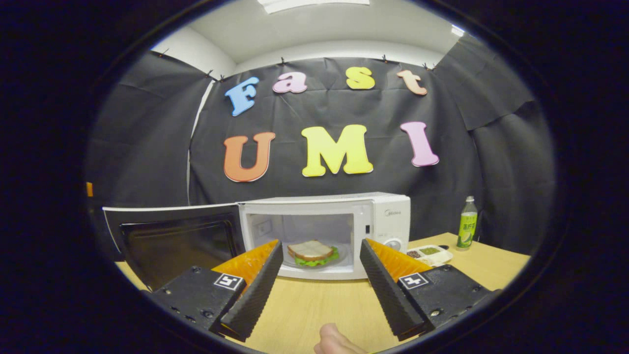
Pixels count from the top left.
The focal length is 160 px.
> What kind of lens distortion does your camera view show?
Fisheye, with dark rounded edges
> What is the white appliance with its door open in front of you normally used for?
It is normally used for heating or cooking food.
> Along the viewing direction, how far away is the sandwich at column 313, row 252 in inches? Digits only.
15.2
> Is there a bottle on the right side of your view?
Yes, there is.
